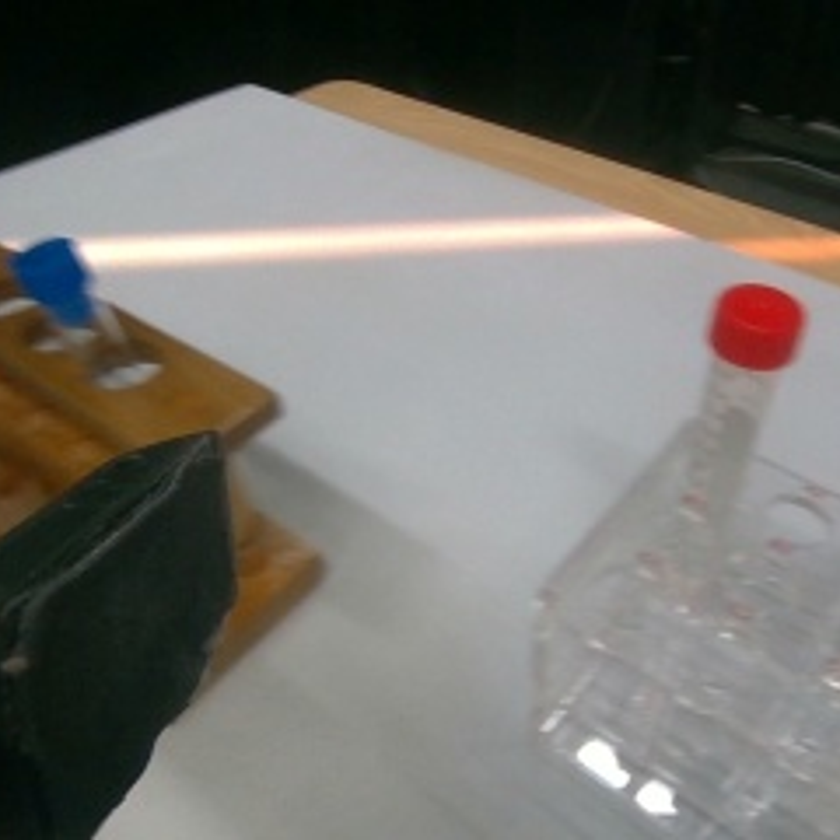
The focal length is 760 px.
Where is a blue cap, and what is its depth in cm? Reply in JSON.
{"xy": [47, 271], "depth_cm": 19.0}
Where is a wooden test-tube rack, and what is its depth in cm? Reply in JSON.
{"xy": [1, 404], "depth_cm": 30.9}
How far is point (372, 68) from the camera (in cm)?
155.2
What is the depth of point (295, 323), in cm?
37.6
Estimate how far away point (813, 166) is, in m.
1.94
